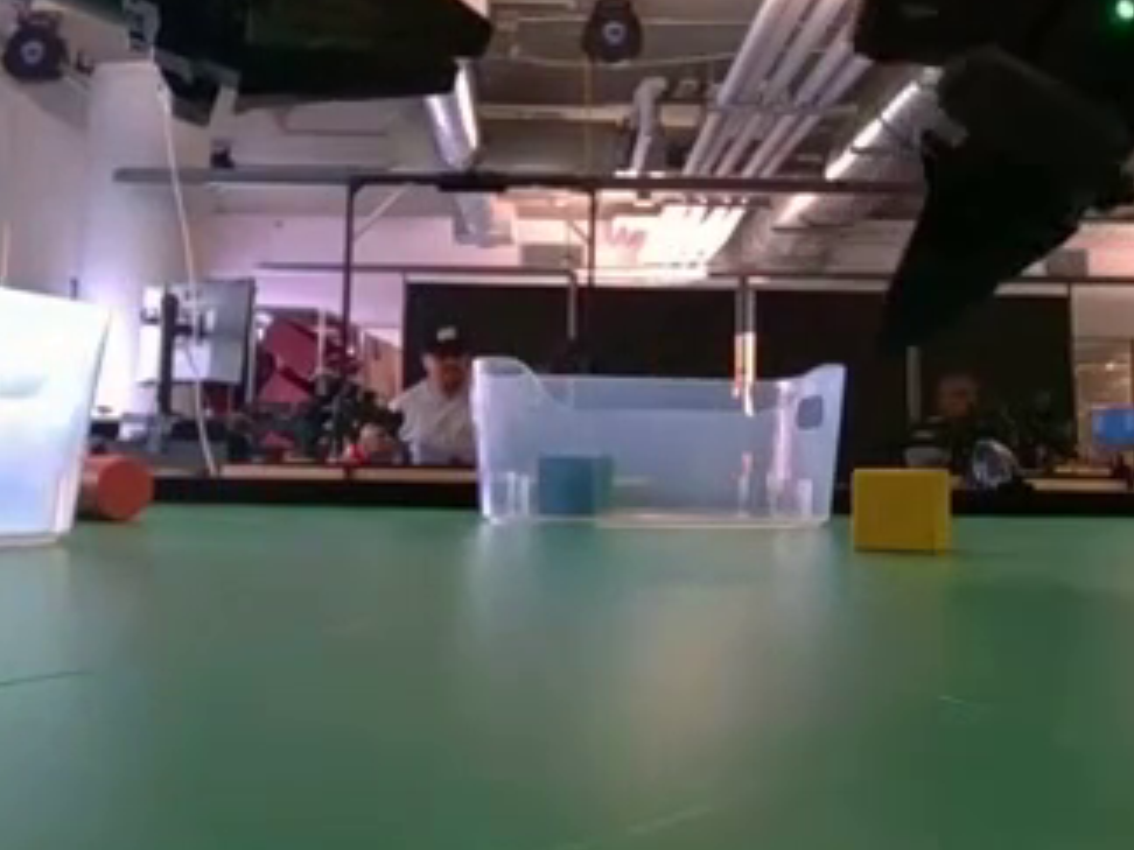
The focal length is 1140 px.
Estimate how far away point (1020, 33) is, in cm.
38.0
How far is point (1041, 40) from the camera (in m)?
0.383
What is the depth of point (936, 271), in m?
0.381
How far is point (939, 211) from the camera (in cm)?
37.4
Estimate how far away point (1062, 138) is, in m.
0.319
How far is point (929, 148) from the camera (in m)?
0.359
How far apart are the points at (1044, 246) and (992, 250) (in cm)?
1.7
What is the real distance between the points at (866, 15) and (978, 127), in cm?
9.4
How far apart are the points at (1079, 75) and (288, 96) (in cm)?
26.4
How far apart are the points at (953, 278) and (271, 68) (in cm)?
23.8
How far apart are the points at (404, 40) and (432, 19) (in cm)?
1.2
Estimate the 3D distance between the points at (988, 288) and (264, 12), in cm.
24.1
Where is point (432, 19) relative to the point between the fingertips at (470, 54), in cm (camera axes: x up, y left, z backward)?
0.3, 1.0, 3.0
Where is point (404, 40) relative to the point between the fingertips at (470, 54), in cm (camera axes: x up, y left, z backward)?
-0.4, 1.8, 3.4
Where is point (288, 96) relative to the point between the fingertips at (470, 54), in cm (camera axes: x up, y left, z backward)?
-1.1, 6.3, -1.3
